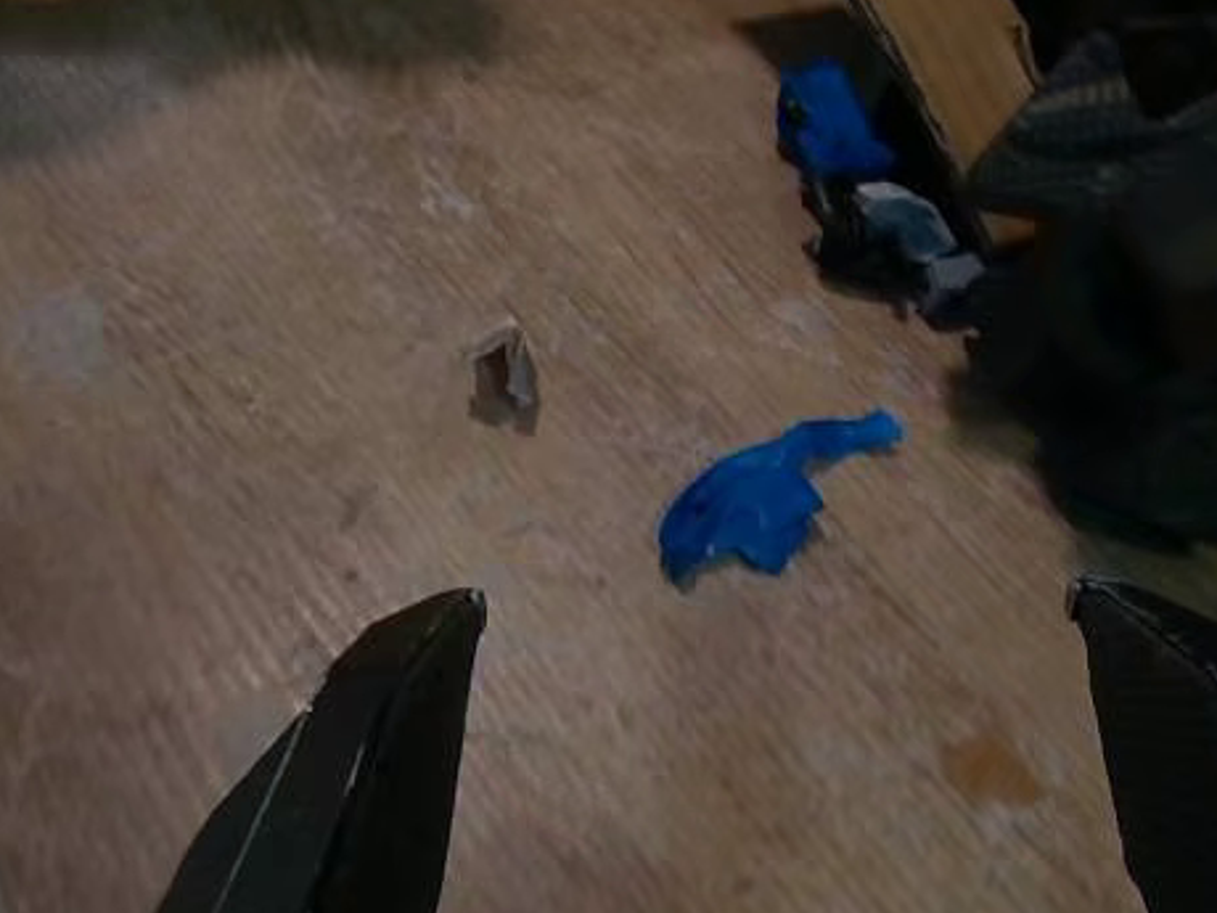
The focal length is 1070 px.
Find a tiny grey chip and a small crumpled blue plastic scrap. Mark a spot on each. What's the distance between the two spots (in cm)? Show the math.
Tiny grey chip: pixel (506, 377), depth ≈ 21.1 cm
Small crumpled blue plastic scrap: pixel (755, 501), depth ≈ 19.7 cm
Gap across the image ≈ 5.4 cm
Depth gap = 21.1 − 19.7 = 1.4 cm
Total distance = √(gap across the image² + depth gap²) = √(5.4² + 1.4²) = 5.6 cm
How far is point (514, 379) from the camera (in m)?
0.209
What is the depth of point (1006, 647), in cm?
19.3
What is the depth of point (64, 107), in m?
0.242
